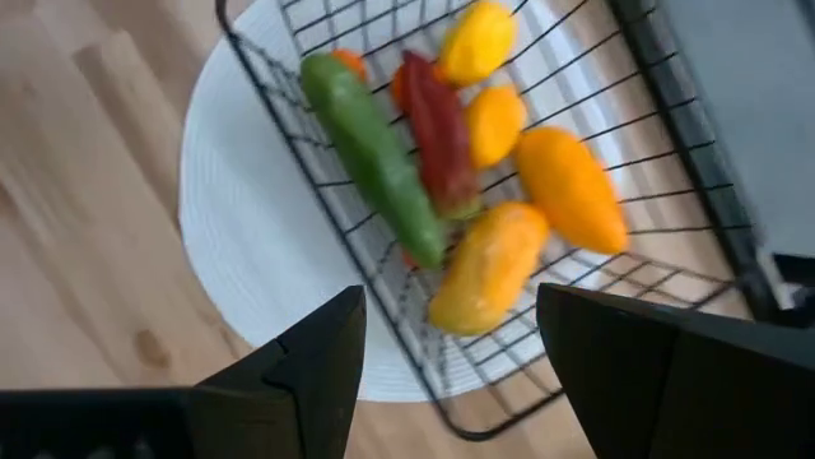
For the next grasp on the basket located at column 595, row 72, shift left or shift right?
To bring the tool in line with the basket located at column 595, row 72, nudge it right.

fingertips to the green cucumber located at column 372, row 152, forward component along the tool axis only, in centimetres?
Along the tool axis, the green cucumber located at column 372, row 152 sits beyond the tool tip by 18.4 cm.

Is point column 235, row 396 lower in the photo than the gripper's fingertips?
Yes.

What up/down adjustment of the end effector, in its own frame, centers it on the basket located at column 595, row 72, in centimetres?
In gripper coordinates, the vertical correction needed to align with the basket located at column 595, row 72 is 6.0 cm up.

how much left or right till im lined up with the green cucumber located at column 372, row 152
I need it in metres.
For the fingers to line up with the green cucumber located at column 372, row 152, the hand should shift 0.038 m left.

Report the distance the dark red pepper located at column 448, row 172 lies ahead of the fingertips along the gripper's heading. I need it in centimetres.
Measured along the approach axis, the fingertips are short of the dark red pepper located at column 448, row 172 by 19.1 cm.

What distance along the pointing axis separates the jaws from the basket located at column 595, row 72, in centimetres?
Counting only the direction the gripper points, the basket located at column 595, row 72 is ahead of the jaw tips by 29.7 cm.

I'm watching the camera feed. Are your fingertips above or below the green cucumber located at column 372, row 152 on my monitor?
In the 2D image, the fingertips are below the green cucumber located at column 372, row 152.

